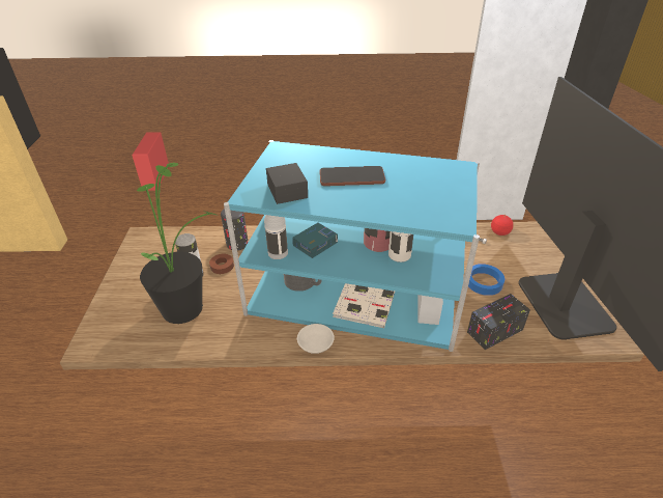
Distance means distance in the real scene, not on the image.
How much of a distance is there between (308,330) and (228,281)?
29.8 centimetres

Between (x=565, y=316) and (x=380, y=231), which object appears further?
(x=565, y=316)

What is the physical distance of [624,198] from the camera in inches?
39.61

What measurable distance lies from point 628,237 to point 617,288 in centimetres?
12.1

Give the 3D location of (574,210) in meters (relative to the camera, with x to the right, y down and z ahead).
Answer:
(0.588, -0.094, 1.176)

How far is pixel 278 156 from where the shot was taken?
3.918 feet

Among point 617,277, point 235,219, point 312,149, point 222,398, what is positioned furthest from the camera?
point 222,398

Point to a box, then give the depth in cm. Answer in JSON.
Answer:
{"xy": [287, 183], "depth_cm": 101.5}

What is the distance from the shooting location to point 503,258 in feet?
4.627

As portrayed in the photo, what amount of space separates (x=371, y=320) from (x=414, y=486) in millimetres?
885

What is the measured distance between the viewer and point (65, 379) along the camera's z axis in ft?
6.909

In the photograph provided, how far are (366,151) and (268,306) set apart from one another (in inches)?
18.21

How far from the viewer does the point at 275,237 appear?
1101mm

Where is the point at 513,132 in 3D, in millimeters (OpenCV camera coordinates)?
(974, -625, 2606)

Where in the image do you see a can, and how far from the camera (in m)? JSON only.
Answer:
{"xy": [238, 229], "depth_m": 1.403}

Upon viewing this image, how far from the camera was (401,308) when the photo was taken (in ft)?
4.070

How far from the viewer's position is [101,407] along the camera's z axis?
1998 millimetres

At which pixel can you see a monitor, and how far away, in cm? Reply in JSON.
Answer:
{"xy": [598, 223], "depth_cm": 107.0}

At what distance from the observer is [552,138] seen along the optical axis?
1.235 m

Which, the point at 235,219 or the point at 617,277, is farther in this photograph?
the point at 235,219
